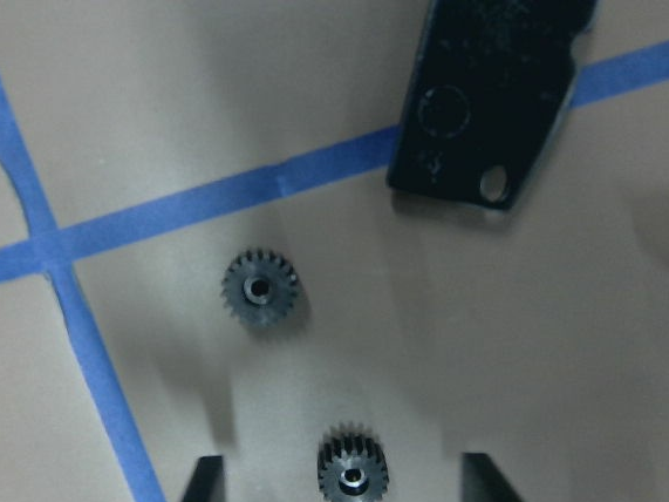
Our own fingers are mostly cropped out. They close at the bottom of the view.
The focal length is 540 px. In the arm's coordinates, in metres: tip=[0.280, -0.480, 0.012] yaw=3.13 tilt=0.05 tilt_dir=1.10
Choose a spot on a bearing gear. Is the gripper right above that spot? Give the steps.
Bearing gear: at (261, 282)
Spot straight below the gripper: (340, 467)
Gap right in the image ≈ -0.023 m
Gap up in the image ≈ 0.059 m
Image right, in the arm's axes = (cos(yaw), sin(yaw)) = (cos(3.13), sin(3.13)) = (-1.000, 0.012)
Image up, in the arm's axes = (-sin(yaw), cos(yaw)) = (-0.012, -1.000)
Move = gap right · image right + gap up · image up = -0.023 · (-1.000, 0.012) + 0.059 · (-0.012, -1.000) = (0.022, -0.059) m
New position = tip + move = (0.280, -0.480) + (0.022, -0.059) = (0.302, -0.539) m
Length of the move = √(0.022² + (-0.059)²) = 0.063 m
Lined up (within 0.02 m)? 0.063 ≥ 0.02, so no
